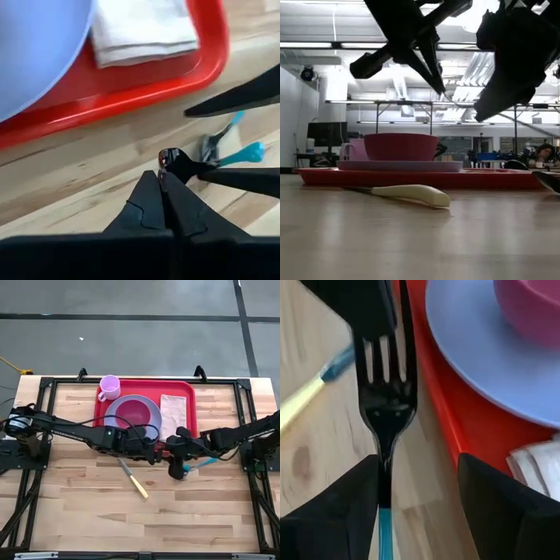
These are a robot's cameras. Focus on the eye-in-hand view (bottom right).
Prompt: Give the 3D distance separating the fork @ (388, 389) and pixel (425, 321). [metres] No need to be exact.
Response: 0.19 m

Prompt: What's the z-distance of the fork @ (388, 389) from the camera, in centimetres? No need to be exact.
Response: 11 cm

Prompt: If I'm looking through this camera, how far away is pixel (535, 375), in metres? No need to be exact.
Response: 0.24 m

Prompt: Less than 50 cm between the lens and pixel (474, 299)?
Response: yes

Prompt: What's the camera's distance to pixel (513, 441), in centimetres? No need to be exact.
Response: 22 cm

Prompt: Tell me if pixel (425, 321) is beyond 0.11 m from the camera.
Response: yes

